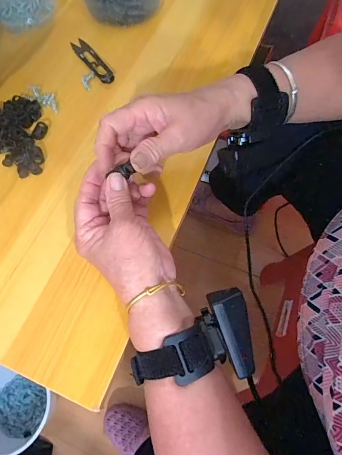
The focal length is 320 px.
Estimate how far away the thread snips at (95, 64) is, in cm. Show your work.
Opposite edges: (72, 42), (110, 83)
Physical span ≈ 7.5 cm
Apparent span = √((110 - 72)² + (83 - 42)²) = 56 px
Depth = focal length × physical span / apparent span = 320 × 7.5 / 56 = 42.9 cm
